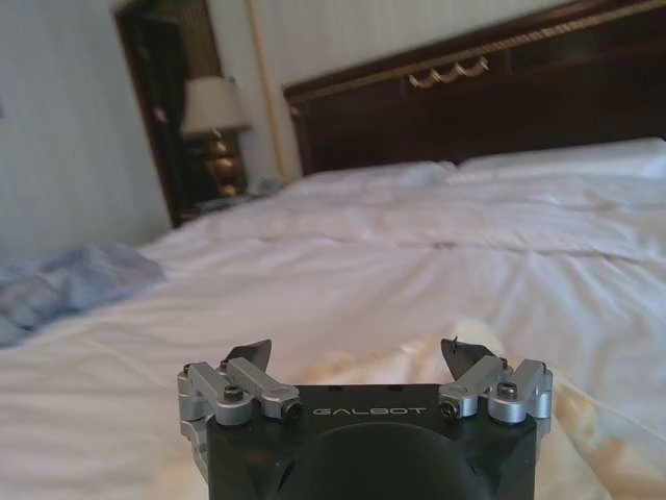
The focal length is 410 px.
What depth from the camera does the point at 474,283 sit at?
2.191 ft

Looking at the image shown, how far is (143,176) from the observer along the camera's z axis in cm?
348.3

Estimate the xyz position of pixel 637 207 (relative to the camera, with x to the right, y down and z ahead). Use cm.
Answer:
(58.3, -9.2, 78.4)

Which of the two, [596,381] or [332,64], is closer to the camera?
[596,381]

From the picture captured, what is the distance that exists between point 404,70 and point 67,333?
1735mm

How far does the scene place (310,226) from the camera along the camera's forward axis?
116.7 cm

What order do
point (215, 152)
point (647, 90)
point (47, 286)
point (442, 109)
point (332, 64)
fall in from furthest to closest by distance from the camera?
point (215, 152) > point (332, 64) > point (442, 109) > point (647, 90) > point (47, 286)

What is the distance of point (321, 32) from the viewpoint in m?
2.161

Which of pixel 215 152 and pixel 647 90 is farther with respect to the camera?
pixel 215 152

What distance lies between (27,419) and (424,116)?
6.076 ft

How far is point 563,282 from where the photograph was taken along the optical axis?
24.66 inches

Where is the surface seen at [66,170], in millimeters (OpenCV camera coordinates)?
(-2006, -634, 3032)

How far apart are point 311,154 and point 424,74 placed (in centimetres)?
80.3

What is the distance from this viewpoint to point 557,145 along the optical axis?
5.409 ft

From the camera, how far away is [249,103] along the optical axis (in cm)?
263.0

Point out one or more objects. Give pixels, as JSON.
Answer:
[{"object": "clothes", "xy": [593, 427]}]

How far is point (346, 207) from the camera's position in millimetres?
1210

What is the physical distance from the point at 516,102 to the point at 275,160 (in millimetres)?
1493
